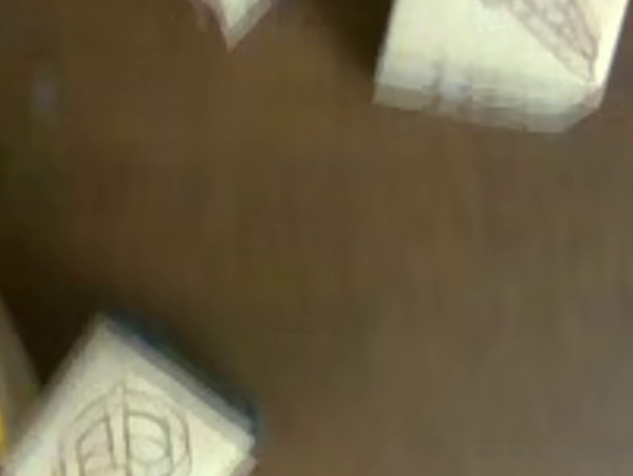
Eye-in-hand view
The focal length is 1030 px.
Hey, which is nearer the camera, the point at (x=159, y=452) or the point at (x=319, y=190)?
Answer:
When the point at (x=159, y=452) and the point at (x=319, y=190) are compared by distance to the camera, the closer is the point at (x=159, y=452).
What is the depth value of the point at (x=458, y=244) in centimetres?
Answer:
The scene depth at the point at (x=458, y=244) is 18.9 cm.
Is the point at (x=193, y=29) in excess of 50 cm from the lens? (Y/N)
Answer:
N
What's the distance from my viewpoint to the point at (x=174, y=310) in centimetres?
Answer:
The estimated depth of the point at (x=174, y=310) from the camera is 18.7 cm.
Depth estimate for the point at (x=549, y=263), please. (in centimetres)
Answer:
The range from the camera to the point at (x=549, y=263) is 18.9 cm.
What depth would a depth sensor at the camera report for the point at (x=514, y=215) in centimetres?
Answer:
The camera sees the point at (x=514, y=215) at a depth of 19.0 cm.
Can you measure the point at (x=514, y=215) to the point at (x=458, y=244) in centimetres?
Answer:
The distance from the point at (x=514, y=215) to the point at (x=458, y=244) is 1.0 cm.
